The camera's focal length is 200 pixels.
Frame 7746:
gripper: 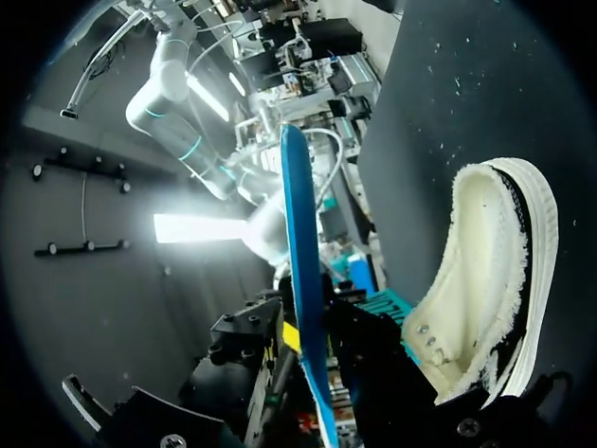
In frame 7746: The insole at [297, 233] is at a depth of 0.08 metres.
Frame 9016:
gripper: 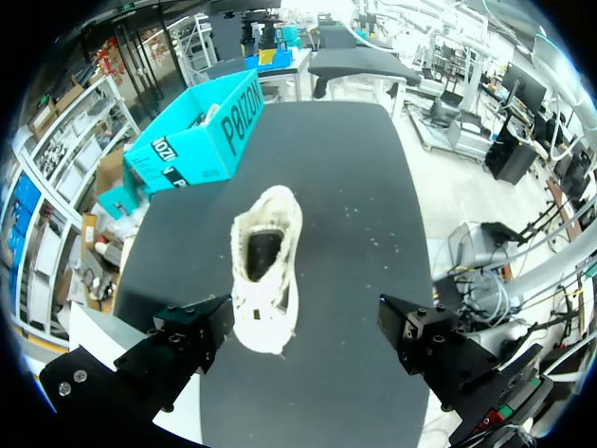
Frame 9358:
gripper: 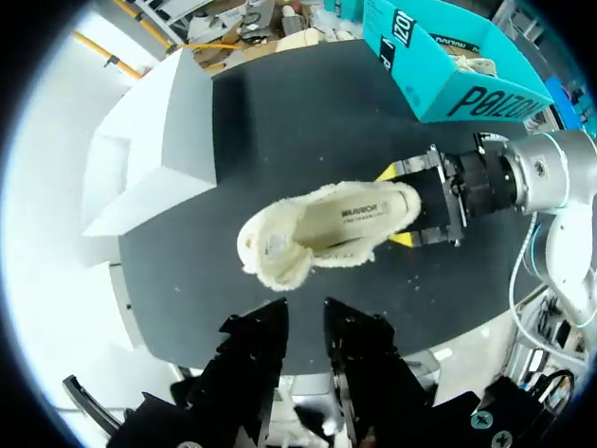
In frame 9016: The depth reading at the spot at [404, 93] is 0.97 metres.
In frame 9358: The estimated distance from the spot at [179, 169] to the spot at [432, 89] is 0.38 metres.
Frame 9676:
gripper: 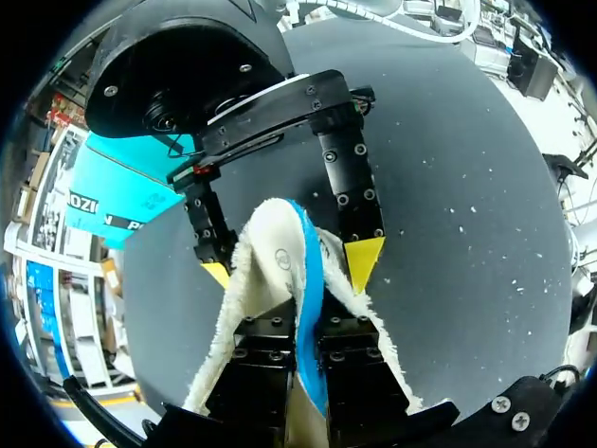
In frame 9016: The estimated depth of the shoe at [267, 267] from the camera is 0.26 metres.
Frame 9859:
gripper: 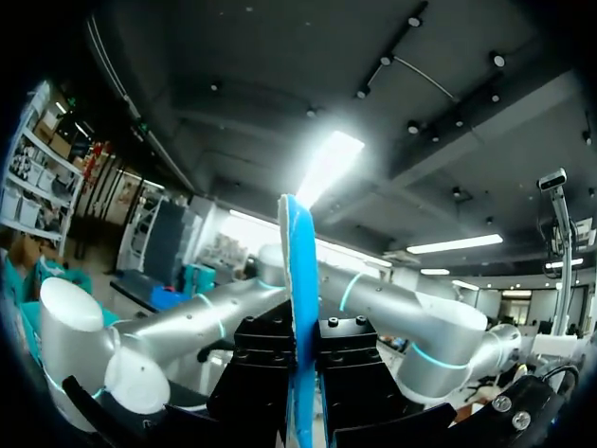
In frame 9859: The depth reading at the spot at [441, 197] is 2.86 metres.
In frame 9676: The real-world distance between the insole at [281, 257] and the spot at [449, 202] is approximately 0.12 metres.
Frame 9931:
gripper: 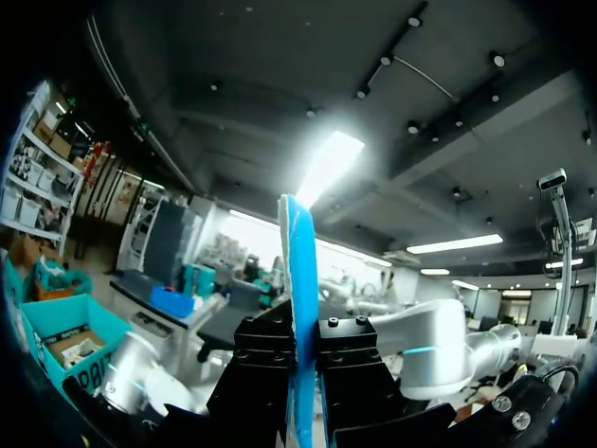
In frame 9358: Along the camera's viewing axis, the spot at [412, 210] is 0.24 metres out.
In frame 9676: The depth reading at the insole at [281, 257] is 0.11 metres.
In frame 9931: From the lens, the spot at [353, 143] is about 1.78 metres away.
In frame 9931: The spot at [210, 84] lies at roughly 2.22 metres from the camera.
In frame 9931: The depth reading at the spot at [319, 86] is 1.91 metres.
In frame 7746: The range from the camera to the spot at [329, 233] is 2.30 metres.
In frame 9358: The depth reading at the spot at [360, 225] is 0.27 metres.
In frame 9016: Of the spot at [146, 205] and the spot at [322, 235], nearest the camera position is the spot at [322, 235].
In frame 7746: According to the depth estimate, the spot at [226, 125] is 4.43 metres from the camera.
